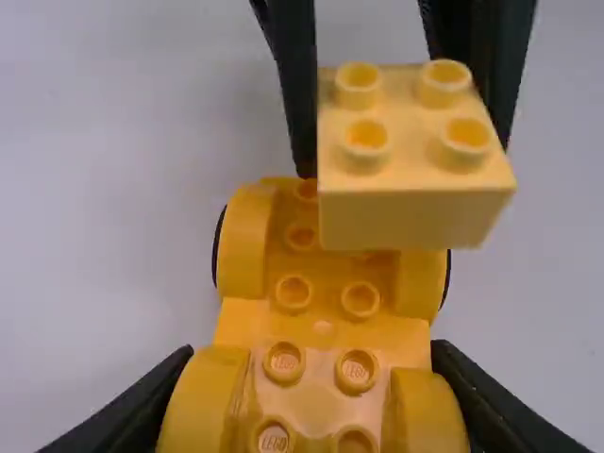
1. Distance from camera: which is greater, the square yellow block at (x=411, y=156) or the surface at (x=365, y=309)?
The surface at (x=365, y=309).
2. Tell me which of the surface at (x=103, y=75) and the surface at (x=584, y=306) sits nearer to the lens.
The surface at (x=584, y=306).
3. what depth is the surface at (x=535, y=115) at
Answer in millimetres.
170 millimeters.
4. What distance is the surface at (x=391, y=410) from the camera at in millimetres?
74 millimeters.
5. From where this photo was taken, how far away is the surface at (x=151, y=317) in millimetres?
110 millimeters.
